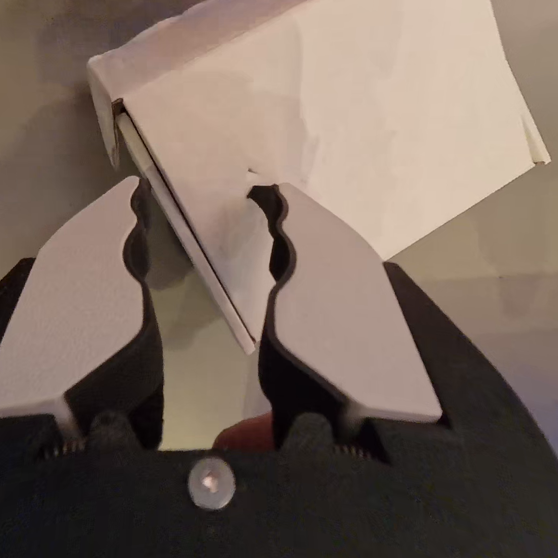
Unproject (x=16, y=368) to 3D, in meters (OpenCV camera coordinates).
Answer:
(-0.045, 0.015, 0.063)

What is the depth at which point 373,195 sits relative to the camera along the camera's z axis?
158 millimetres

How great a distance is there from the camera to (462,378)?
0.253ft

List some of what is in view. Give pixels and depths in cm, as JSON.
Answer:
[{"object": "closed white mailer box", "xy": [348, 93], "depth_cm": 14.2}, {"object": "grey table", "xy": [498, 329], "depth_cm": 27.0}]

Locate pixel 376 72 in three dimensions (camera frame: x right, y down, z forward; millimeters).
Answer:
(35, -79, 143)

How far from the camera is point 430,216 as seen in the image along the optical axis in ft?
0.562

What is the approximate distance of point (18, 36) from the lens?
0.146 metres

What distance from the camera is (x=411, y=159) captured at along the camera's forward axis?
0.160 m

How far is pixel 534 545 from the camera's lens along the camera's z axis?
60 mm

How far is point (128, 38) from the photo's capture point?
16.3 centimetres

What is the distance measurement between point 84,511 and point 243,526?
0.019m

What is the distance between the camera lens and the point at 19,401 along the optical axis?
59mm
